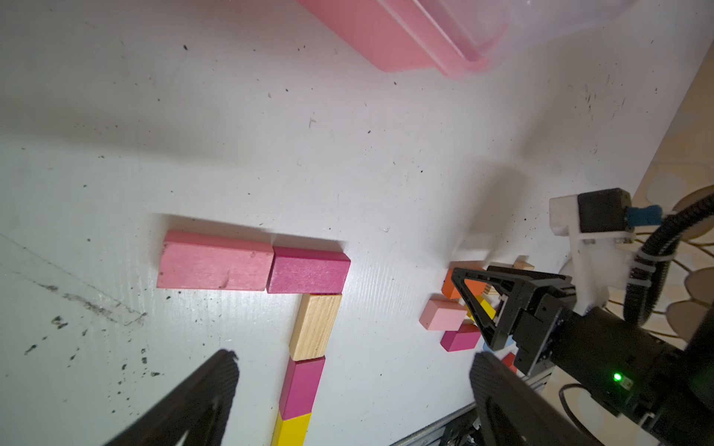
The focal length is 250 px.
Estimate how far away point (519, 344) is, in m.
0.221
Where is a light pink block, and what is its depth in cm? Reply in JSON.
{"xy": [444, 313], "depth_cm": 28.8}
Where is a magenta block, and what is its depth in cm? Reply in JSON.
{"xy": [303, 374], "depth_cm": 21.7}
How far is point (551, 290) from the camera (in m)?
0.219
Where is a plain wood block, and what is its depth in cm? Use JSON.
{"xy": [311, 330], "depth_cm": 20.5}
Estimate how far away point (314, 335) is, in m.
0.209
